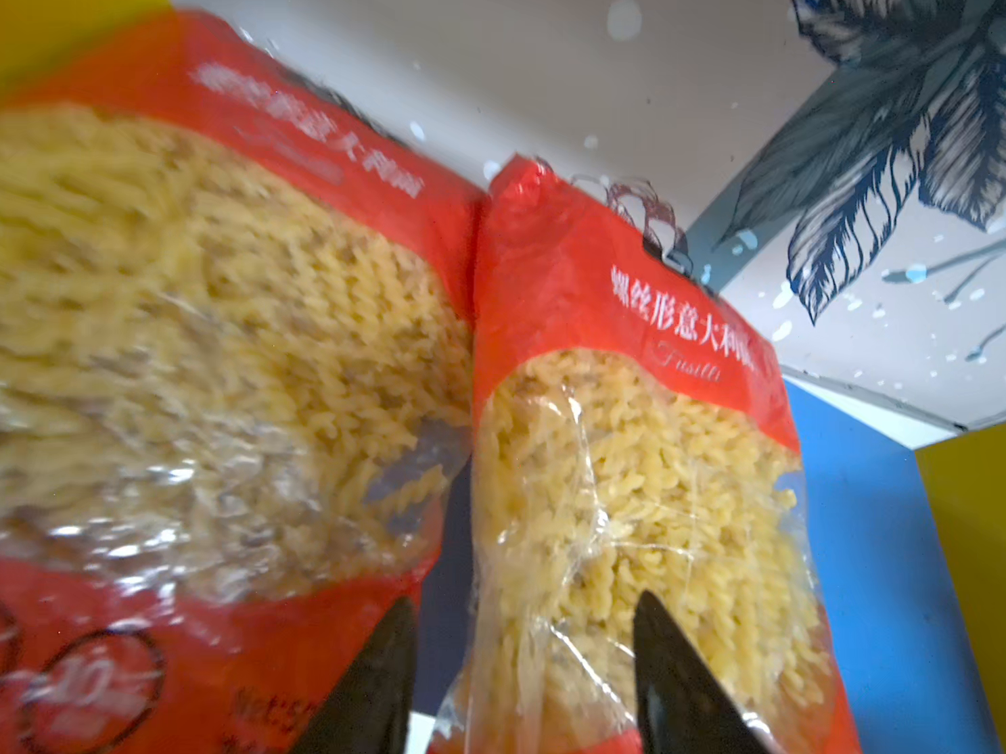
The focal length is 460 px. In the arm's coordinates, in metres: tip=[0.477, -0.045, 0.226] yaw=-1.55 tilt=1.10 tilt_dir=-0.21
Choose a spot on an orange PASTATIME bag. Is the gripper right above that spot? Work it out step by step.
Orange PASTATIME bag: pixel (635, 487)
Going straight down, the gripper lands at: (492, 621)
Gap right in the picture: about 0.045 m
Gap up in the picture: about 0.035 m
Picture right, in the arm's axes = (cos(yaw), sin(yaw)) = (cos(-1.55), sin(-1.55)) = (0.021, -1.000)
Picture up, in the arm's axes = (-sin(yaw), cos(yaw)) = (1.000, 0.021)
Move = gap right * picture right + gap up * picture up = 0.045 * (0.021, -1.000) + 0.035 * (1.000, 0.021) = (0.036, -0.044) m
Target = tip + move = (0.477, -0.045) + (0.036, -0.044) = (0.513, -0.089) m
Distance to move = sqrt(0.036^2 + (-0.044)^2) = 0.057 m
Lined up (within 0.02 m)? 0.057 >= 0.02, so no
